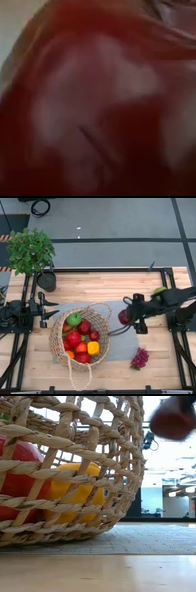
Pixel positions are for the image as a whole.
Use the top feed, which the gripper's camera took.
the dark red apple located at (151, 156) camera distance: 2.9 in
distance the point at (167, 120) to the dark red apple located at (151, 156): 0.3 in
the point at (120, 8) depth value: 3.4 in
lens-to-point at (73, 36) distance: 3.3 in
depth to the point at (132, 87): 3.0 in
